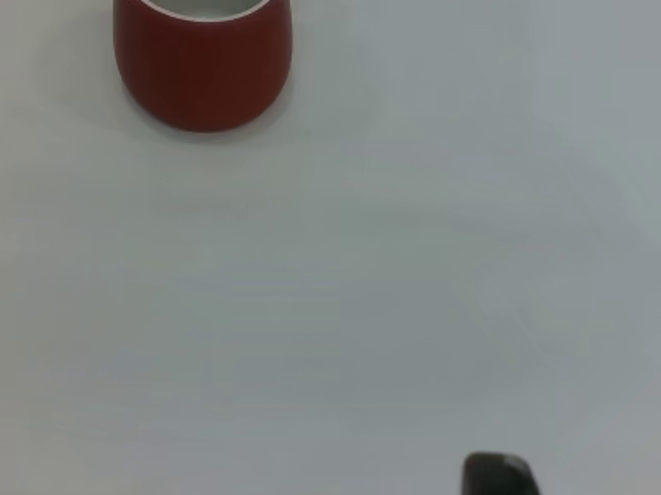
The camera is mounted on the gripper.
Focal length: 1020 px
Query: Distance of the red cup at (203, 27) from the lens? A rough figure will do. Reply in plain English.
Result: The red cup at (203, 27) lies at roughly 49 centimetres from the camera.
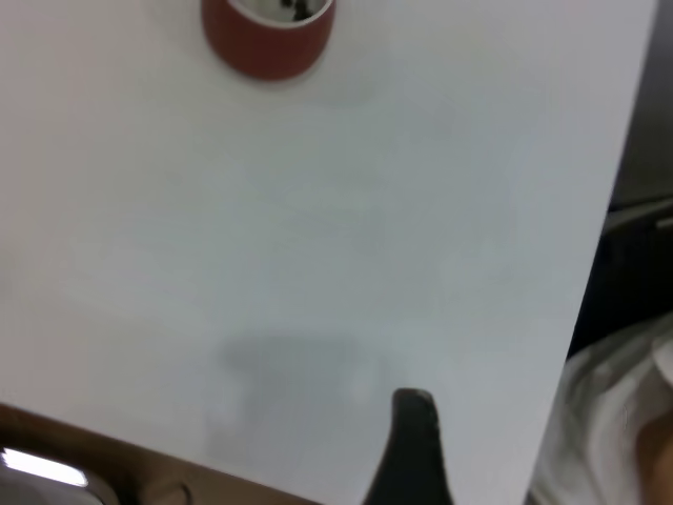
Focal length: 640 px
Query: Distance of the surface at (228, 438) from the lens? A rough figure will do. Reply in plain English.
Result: The surface at (228, 438) lies at roughly 45 centimetres from the camera.
